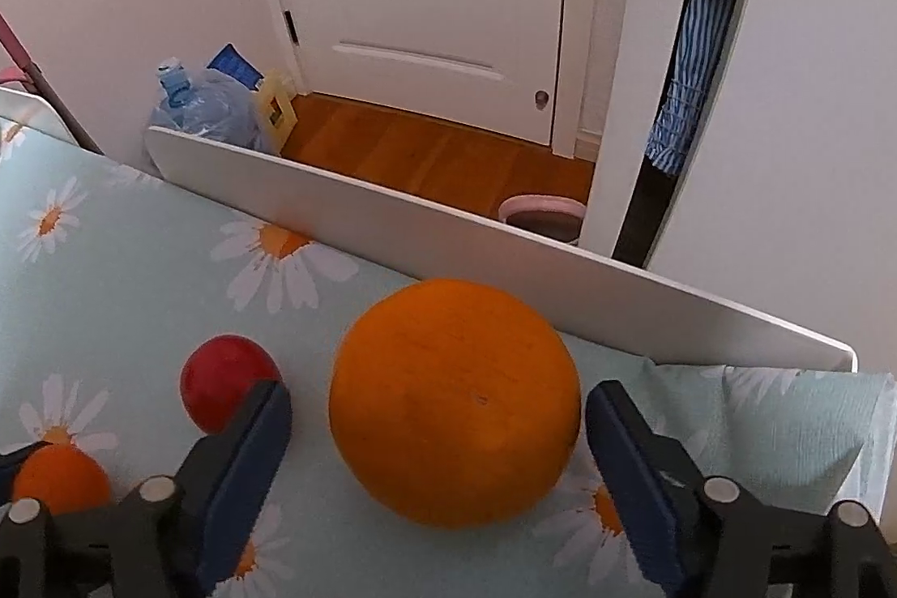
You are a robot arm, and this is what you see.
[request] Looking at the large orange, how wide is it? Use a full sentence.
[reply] The physical width of the large orange comes out to 5.6 cm.
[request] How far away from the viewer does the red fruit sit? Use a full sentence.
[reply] The camera is separated from the red fruit by 12.6 cm.
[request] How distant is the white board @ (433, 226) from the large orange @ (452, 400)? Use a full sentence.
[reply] The white board lies at a distance from the large orange of about 5.7 cm.
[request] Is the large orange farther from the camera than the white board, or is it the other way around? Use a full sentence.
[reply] Between the large orange and the white board, the more distant from the lens is the white board.
